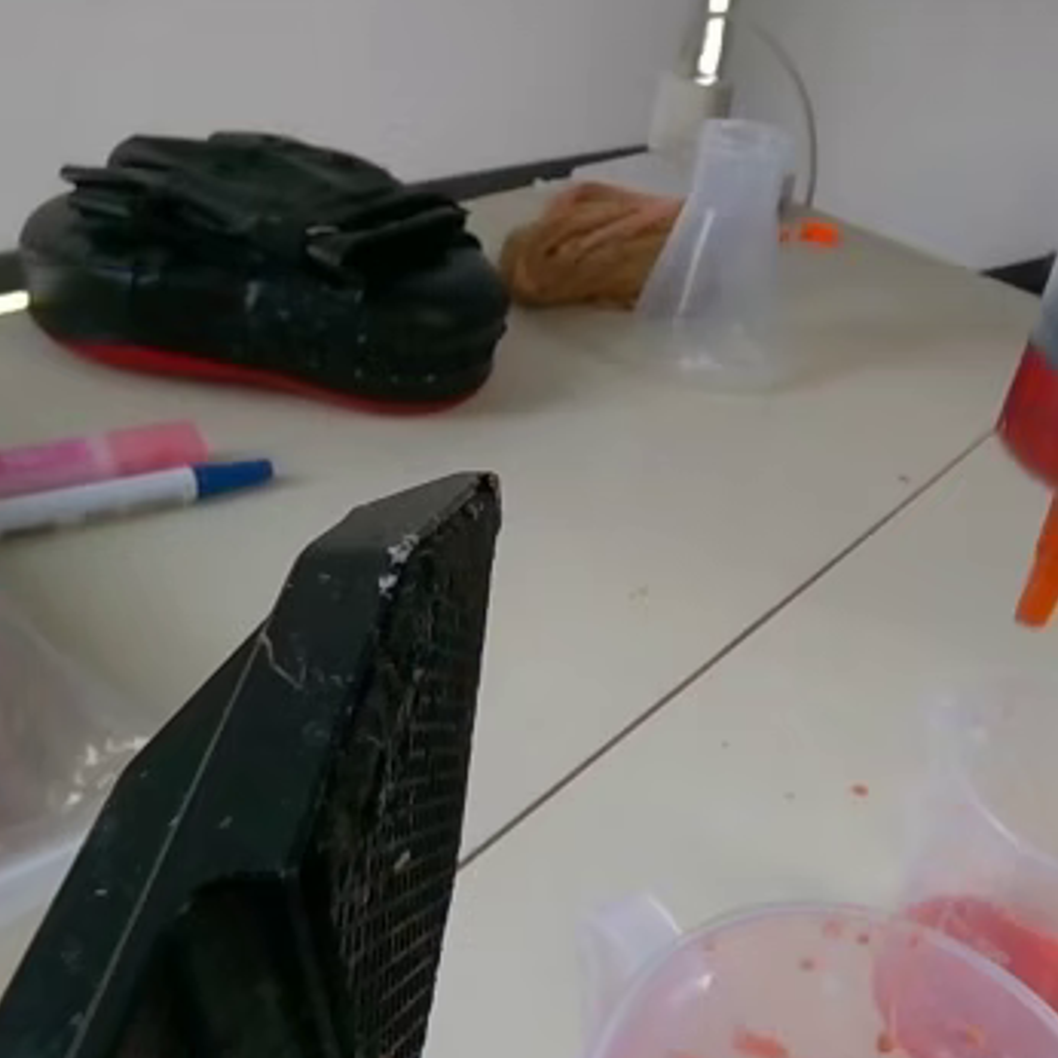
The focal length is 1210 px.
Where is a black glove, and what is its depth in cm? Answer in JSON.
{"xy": [270, 249], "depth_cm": 51.6}
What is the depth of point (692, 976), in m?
0.226
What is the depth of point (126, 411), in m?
0.505
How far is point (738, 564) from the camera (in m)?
0.497
